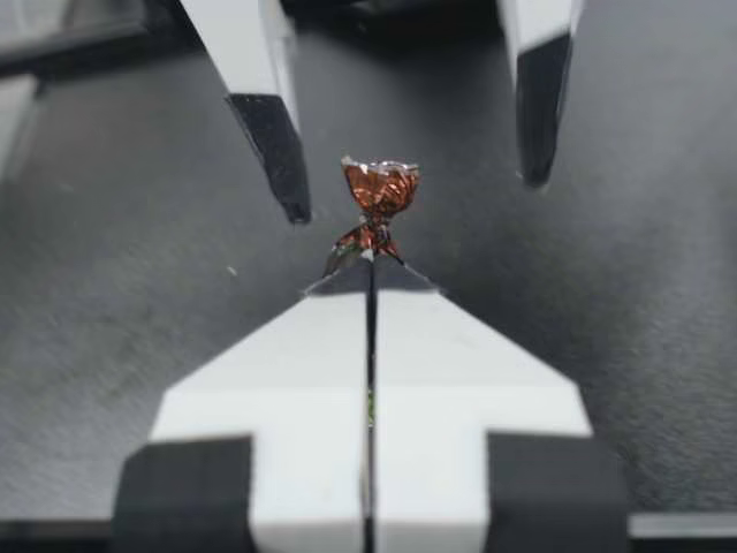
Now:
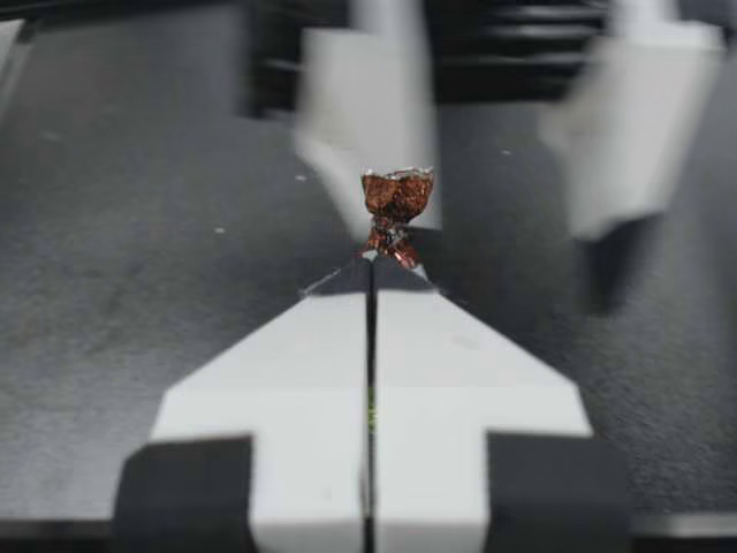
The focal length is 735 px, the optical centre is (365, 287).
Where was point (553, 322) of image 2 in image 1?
[571, 344]
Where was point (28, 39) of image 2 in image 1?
[40, 96]
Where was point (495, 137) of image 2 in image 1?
[503, 162]
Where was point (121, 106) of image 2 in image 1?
[131, 154]
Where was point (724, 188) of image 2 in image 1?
out of view
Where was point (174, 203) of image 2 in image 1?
[185, 246]
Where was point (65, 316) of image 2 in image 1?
[80, 363]
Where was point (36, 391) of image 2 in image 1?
[53, 440]
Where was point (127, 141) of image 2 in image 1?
[138, 187]
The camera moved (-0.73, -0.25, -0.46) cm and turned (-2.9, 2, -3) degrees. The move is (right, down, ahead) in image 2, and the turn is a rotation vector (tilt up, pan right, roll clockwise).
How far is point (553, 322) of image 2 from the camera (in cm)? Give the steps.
Same point in image 1: (571, 344)
Lens distortion: small
With the camera's turn undone = (571, 344) rotated by (2.9, -2, 3) degrees = (541, 316)
Disparity in x = 541 - 553 = -12 px
Pixels from centre = 541 - 365 = 176 px
Depth = (focal length · move right - pixels from centre · move ahead) / disparity = (735 · (-0.73) - 176 · (-0.46)) / (-12) = (-536.55 - (-80.96)) / (-12) = -455.59 / (-12) = 38.0 cm
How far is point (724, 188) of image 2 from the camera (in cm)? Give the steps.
Same point in image 1: out of view, so can't triangulate
Depth ≈ 41.9 cm
